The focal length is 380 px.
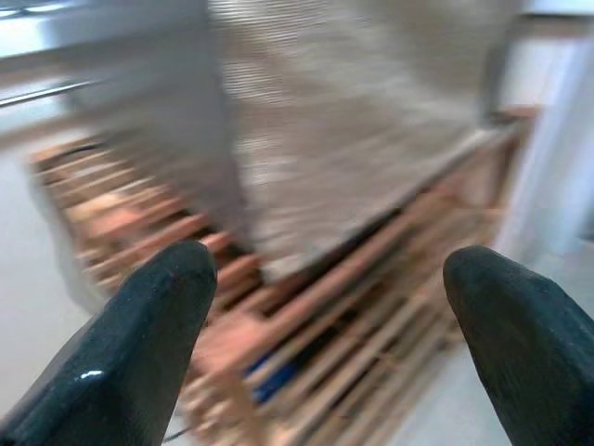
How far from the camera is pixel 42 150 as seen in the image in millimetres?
573

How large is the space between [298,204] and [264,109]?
79 millimetres

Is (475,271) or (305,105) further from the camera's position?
(305,105)

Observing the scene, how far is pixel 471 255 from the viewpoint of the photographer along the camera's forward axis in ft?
0.310

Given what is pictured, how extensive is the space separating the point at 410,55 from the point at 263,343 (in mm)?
252

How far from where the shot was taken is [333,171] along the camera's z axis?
29.2 centimetres

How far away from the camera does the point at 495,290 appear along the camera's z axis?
0.260ft

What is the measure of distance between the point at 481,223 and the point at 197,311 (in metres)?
0.721

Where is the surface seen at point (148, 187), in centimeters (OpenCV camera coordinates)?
(-18.8, -4.3, 46.8)

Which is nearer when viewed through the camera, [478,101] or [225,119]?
[225,119]

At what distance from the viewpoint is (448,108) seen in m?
0.367

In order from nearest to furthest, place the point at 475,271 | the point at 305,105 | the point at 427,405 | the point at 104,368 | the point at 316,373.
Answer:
the point at 104,368 → the point at 475,271 → the point at 305,105 → the point at 316,373 → the point at 427,405

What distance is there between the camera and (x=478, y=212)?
2.345 ft

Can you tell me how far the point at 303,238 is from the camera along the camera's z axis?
11.98 inches

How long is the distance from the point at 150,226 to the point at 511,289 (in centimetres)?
41.4

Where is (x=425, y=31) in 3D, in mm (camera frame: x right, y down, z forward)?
(96, -147, 289)

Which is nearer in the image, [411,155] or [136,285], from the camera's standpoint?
[136,285]

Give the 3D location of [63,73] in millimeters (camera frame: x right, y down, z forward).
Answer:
(-347, -217, 551)

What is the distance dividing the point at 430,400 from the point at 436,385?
1.70 inches

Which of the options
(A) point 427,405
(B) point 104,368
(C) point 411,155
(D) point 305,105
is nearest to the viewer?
(B) point 104,368

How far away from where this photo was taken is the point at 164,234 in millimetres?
392

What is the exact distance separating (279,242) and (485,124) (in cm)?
30.8

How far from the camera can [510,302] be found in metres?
0.074
